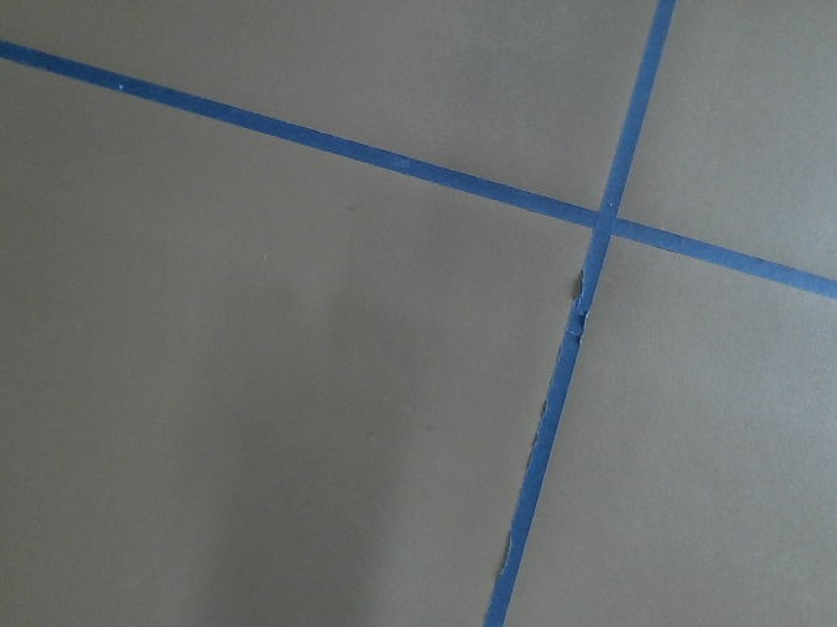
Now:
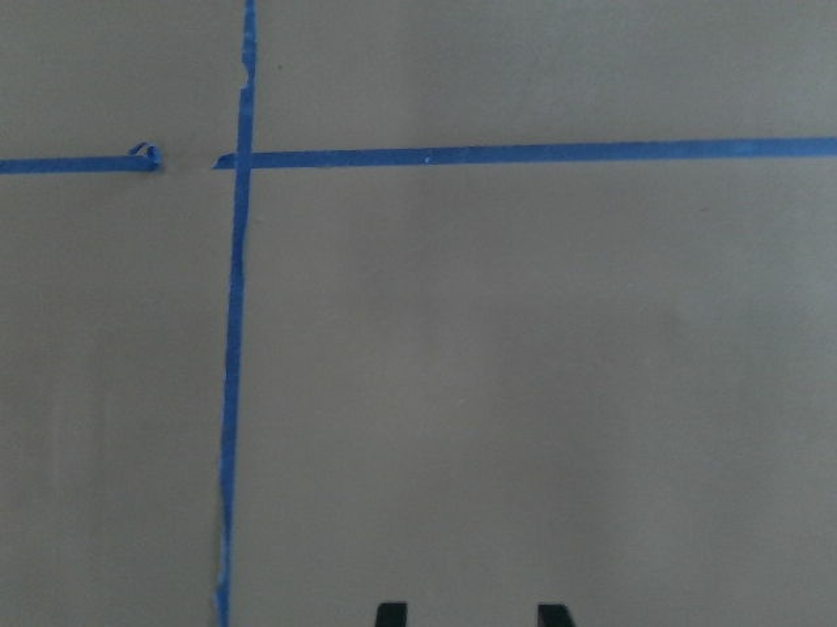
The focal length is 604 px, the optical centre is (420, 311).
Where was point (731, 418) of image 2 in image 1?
[318, 399]
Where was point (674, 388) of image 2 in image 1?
[277, 360]
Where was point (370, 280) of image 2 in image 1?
[30, 185]
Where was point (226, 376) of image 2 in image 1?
out of view
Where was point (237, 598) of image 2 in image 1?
out of view
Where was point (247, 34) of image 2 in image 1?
out of view
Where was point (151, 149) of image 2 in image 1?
out of view
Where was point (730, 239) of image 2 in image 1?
[365, 240]
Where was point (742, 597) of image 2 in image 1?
[278, 562]
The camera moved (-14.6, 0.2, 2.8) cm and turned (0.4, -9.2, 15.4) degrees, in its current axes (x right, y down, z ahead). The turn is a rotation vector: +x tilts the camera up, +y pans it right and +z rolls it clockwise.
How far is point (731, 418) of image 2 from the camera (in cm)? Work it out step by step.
Same point in image 1: (318, 399)
Lens distortion: small
Corrected for the turn = (318, 399) rotated by (-0.4, 9.2, -15.4) degrees = (442, 413)
Shift in x = 442 - 731 = -289 px
Pixels from centre = 442 - 420 = 22 px
Depth = (focal length × move right - pixels from centre × move ahead) / shift = (604 × (-14.6) - 22 × 2.8) / (-289) = (-8818.4 - 61.6) / (-289) = -8880 / (-289) = 30.7 cm
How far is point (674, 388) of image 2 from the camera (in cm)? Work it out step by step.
Same point in image 1: (277, 360)
Lens distortion: small
Corrected for the turn = (277, 360) rotated by (-0.4, 9.2, -15.4) degrees = (393, 386)
Shift in x = 393 - 674 = -281 px
Pixels from centre = 393 - 420 = -27 px
Depth = (focal length × move right - pixels from centre × move ahead) / shift = (604 × (-14.6) - (-27) × 2.8) / (-281) = (-8818.4 - (-75.6)) / (-281) = -8742.8 / (-281) = 31.1 cm
